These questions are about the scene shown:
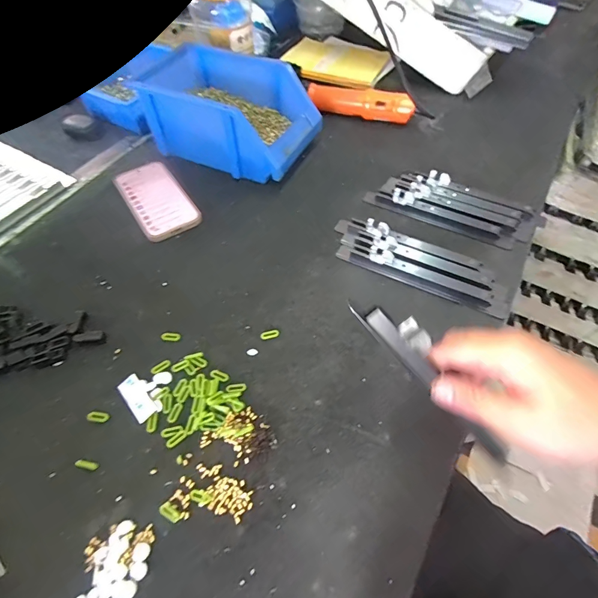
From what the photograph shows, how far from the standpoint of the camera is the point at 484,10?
0.689 metres

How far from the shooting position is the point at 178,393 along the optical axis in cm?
37.2

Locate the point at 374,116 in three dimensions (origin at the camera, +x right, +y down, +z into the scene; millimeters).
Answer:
(130, -316, 631)

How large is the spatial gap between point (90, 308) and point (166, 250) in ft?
0.383

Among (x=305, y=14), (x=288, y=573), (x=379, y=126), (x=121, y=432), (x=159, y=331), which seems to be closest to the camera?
(x=288, y=573)

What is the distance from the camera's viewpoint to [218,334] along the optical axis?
0.412 m

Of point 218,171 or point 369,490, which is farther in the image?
point 218,171

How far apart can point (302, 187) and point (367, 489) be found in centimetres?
42.1

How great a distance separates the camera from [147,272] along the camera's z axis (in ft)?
1.528

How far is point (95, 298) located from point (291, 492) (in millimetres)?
316

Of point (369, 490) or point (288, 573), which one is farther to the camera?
point (369, 490)

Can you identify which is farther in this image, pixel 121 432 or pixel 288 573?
pixel 121 432

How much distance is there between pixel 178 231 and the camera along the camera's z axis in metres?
0.498

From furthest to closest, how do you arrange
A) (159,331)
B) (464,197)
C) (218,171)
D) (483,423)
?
(218,171)
(464,197)
(159,331)
(483,423)

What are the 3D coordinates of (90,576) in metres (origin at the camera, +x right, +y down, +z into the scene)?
(-0.164, 0.218, 0.287)

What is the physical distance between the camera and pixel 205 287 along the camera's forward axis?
0.452 m

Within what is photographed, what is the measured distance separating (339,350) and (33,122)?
0.684 metres

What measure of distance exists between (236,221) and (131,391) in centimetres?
26.3

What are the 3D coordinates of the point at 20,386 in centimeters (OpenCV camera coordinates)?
(-28.6, 9.0, 37.5)

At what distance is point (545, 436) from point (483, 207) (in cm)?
35.2

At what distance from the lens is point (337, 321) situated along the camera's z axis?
0.418 metres

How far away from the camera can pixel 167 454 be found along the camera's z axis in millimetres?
338

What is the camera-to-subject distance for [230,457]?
337 millimetres
